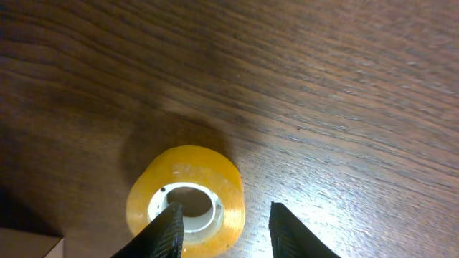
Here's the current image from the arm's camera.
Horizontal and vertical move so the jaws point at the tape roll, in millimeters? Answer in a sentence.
Translate 15 millimeters to the left and 14 millimeters up.
